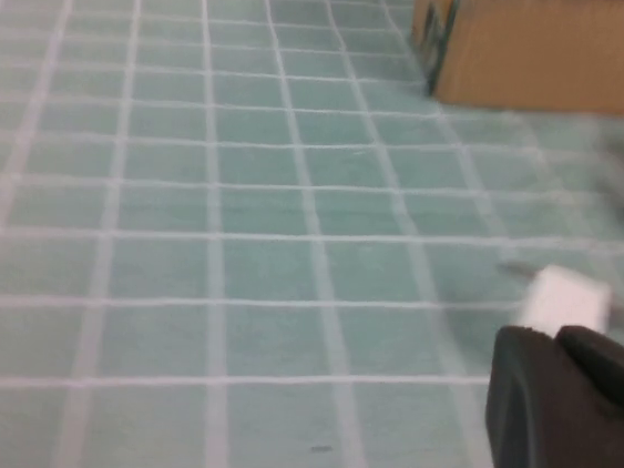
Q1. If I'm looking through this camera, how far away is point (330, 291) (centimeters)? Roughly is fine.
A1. 30 centimeters

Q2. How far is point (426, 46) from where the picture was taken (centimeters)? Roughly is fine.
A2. 48 centimeters

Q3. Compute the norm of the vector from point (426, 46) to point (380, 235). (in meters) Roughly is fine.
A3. 0.20 meters

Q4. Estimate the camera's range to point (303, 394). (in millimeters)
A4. 257 millimeters

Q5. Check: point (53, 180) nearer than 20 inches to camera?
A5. yes

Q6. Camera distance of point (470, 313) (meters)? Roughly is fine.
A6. 0.30 meters

